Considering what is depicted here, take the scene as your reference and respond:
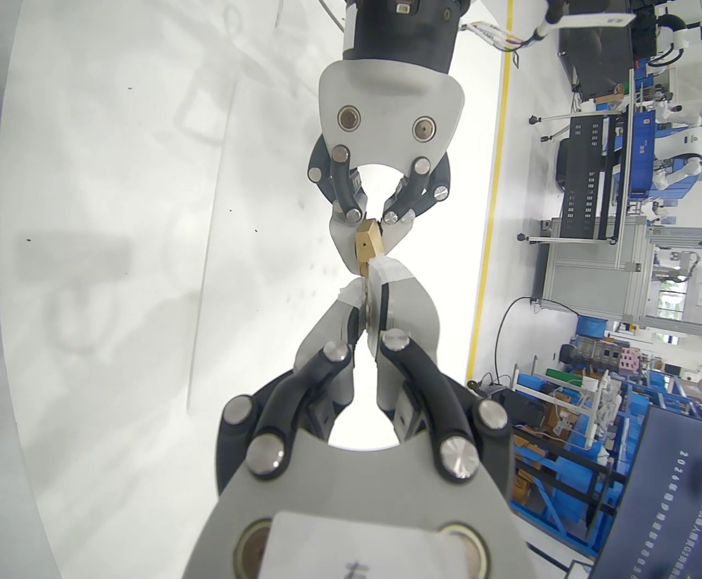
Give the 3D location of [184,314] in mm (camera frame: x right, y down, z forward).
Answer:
(-140, 29, 208)

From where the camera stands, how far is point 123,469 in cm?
19.1

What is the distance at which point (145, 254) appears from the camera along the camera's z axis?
0.621 feet

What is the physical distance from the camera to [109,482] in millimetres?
186

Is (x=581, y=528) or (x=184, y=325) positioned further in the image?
(x=581, y=528)

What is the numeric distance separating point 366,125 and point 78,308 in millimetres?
229

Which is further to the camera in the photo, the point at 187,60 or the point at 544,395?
the point at 544,395

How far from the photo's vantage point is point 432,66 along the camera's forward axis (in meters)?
0.124

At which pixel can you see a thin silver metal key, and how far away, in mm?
[367,319], 116 mm

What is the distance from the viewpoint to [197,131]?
7.93 inches

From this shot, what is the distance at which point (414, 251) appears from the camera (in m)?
0.380

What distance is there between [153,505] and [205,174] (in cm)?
29.0

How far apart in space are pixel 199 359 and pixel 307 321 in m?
0.105

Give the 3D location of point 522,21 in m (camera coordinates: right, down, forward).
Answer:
(1.517, -2.354, 2.160)

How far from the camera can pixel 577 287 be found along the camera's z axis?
8.500 ft

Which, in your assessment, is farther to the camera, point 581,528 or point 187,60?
point 581,528

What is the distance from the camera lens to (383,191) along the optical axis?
33.0 cm

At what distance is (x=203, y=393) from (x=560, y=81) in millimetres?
4605
